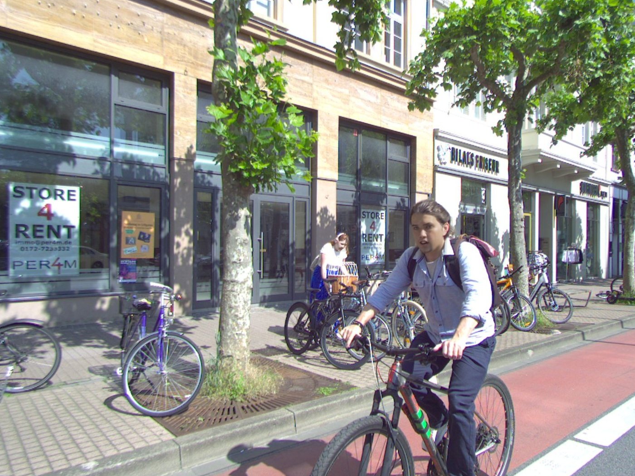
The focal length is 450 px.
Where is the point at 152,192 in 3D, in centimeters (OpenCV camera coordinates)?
(-332, -88, 916)

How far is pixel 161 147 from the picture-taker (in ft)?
29.1

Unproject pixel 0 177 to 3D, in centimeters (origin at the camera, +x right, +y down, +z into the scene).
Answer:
(-498, -90, 720)

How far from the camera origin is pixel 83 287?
7960mm

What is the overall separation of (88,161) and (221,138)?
4.70 metres

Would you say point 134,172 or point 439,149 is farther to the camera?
point 439,149

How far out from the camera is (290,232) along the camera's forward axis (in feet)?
35.2

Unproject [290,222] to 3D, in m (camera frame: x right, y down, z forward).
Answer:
(-0.65, -0.34, 10.75)

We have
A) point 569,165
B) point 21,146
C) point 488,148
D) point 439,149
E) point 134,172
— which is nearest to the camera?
point 21,146

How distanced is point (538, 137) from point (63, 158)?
620 inches

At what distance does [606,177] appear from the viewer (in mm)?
23286

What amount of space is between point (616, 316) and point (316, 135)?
8.27m

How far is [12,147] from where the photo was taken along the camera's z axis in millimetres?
7303

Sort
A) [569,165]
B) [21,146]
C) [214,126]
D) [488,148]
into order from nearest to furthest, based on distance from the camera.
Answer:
[214,126], [21,146], [488,148], [569,165]

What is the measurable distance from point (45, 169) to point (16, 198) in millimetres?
624

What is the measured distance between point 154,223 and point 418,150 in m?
8.18

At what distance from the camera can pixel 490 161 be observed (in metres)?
16.2

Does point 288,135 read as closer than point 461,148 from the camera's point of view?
Yes

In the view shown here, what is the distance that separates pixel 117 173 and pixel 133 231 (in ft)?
3.49

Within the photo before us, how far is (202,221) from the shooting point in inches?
711

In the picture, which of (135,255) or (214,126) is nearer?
(214,126)

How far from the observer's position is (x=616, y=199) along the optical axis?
24689mm

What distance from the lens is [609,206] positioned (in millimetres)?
23925
